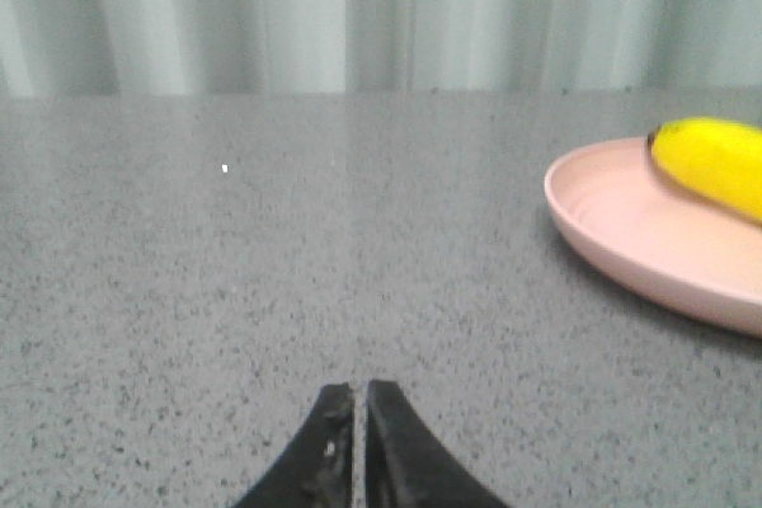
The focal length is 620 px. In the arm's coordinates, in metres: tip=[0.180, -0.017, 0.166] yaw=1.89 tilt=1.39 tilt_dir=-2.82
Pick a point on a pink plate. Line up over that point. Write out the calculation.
Pink plate: at (641, 235)
Where the gripper would land: below the image
Gap right in the image ≈ 0.151 m
Gap up in the image ≈ 0.208 m
Image right, in the arm's axes = (cos(yaw), sin(yaw)) = (cos(1.89), sin(1.89)) = (-0.314, 0.949)
Image up, in the arm's axes = (-sin(yaw), cos(yaw)) = (-0.949, -0.314)
Move = gap right * image right + gap up * image up = 0.151 * (-0.314, 0.949) + 0.208 * (-0.949, -0.314) = (-0.245, 0.078) m
Goal = tip + move = (0.180, -0.017) + (-0.245, 0.078) = (-0.065, 0.061) m
Length of the move = sqrt((-0.245)^2 + 0.078^2) = 0.257 m
Lined up before moving (within 0.02 m)? 0.257 >= 0.02, so no
